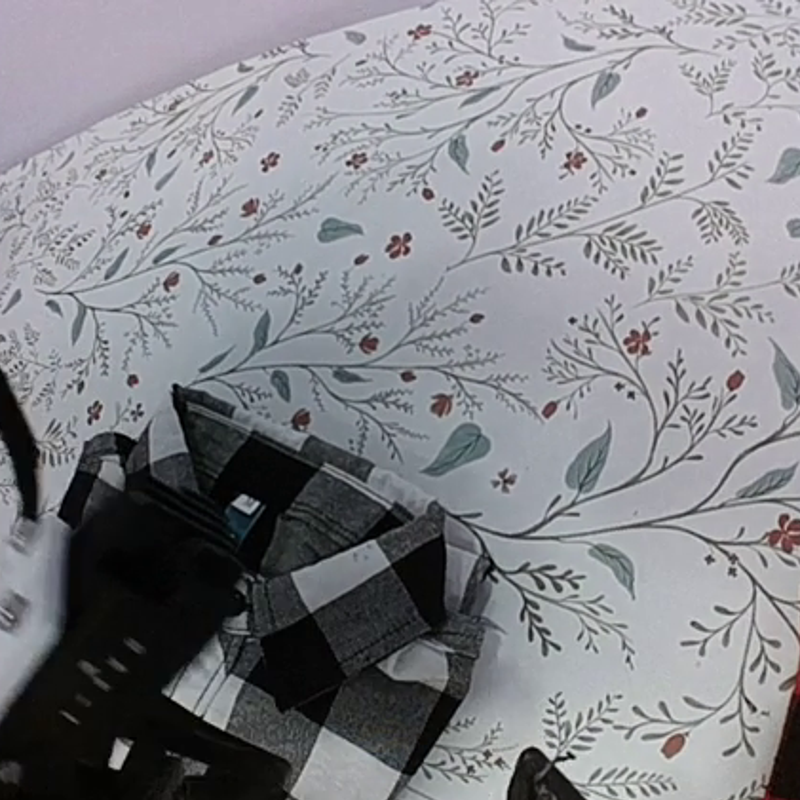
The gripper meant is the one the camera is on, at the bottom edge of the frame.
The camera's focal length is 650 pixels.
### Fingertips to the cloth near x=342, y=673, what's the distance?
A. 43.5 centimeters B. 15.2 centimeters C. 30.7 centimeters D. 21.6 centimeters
B

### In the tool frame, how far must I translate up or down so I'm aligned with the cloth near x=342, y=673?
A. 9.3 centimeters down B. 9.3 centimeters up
A

